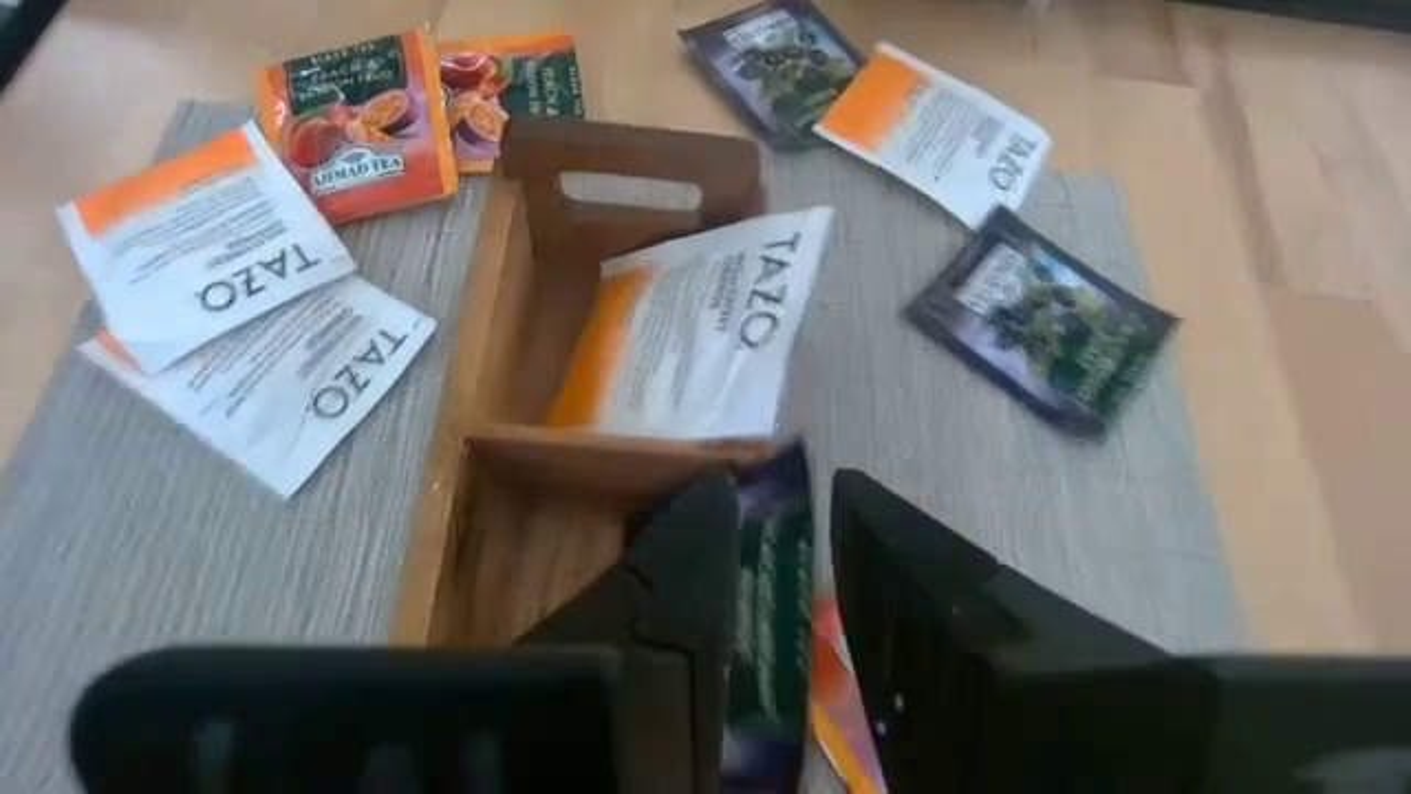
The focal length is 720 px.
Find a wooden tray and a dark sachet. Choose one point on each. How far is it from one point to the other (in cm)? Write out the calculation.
Wooden tray: pixel (532, 488), depth: about 19.8 cm
Dark sachet: pixel (1041, 323), depth: about 25.4 cm
Gap in the image plane: about 17.6 cm
Depth gap = 25.4 - 19.8 = 5.6 cm
Straight-line distance = sqrt(gap in the image plane^2 + depth gap^2) = sqrt(17.6^2 + 5.6^2) = 18.5 cm
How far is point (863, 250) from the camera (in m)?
0.26
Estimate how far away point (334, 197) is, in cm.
23.9
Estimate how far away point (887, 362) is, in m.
0.24
